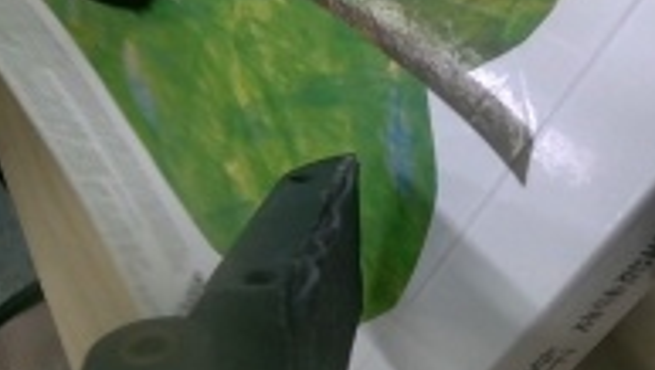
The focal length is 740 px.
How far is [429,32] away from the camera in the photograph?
0.118 metres

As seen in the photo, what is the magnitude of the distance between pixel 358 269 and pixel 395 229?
0.085ft

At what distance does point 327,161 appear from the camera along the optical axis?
0.313ft

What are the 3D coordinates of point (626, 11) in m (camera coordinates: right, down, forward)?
(0.034, -0.020, 0.080)

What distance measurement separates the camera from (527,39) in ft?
0.347

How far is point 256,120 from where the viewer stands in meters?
0.147

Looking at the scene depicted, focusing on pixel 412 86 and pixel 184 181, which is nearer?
pixel 412 86

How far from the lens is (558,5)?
0.332 feet

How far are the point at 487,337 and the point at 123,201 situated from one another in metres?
0.103

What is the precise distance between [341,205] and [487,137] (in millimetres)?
33

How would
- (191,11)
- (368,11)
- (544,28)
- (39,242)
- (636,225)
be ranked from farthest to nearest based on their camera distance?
(39,242) > (191,11) > (368,11) > (544,28) > (636,225)

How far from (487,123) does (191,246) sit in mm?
78

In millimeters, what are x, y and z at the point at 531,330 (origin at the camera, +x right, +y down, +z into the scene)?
(29, 21, 104)

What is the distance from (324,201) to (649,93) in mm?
39

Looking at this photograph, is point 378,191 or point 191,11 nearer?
point 378,191

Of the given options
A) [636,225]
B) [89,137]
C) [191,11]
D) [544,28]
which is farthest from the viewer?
[89,137]

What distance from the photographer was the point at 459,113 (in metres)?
0.113

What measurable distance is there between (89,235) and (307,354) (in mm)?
170

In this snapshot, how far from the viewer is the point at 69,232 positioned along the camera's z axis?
0.236 metres

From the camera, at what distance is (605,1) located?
0.269ft

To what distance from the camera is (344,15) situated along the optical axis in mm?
131

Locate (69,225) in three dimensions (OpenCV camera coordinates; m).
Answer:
(-0.075, 0.012, 0.238)

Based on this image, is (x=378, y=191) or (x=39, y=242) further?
(x=39, y=242)
